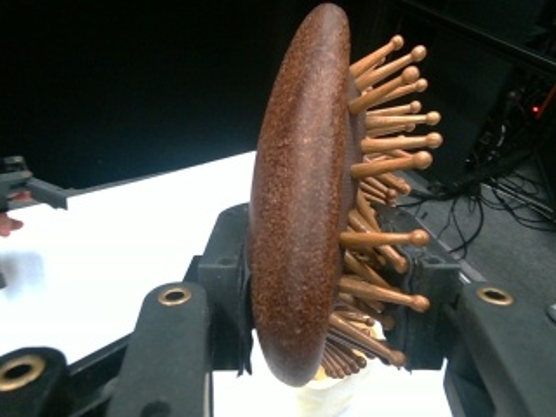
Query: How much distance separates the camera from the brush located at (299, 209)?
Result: ~6.5 cm
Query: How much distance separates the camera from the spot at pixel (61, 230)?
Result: ~48.9 cm
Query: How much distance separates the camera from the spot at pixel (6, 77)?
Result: ~77.9 cm
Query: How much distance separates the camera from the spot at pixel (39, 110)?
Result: ~85.1 cm
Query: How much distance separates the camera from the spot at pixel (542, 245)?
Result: ~156.0 cm
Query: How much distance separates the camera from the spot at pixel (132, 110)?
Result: ~96.2 cm
